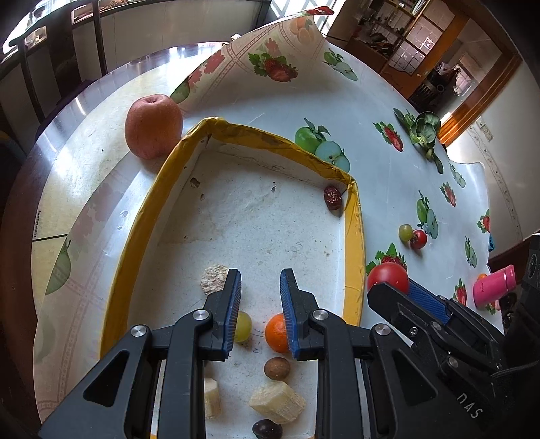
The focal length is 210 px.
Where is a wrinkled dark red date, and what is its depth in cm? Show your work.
Location: (332, 197)
Endpoints: (329, 185), (335, 210)
Size in the image = √((335 − 329)² + (210 − 185)²) = 26 px
Real size ≈ 3.0 cm
Depth = focal length × real size / size in the image = 210 × 3.0 / 26 = 24.2 cm
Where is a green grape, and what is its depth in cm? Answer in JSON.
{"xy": [242, 331], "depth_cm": 14.4}
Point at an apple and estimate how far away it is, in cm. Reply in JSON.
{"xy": [152, 128], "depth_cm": 17.1}
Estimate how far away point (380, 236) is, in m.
0.25
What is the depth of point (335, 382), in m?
0.04
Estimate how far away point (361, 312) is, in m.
0.15
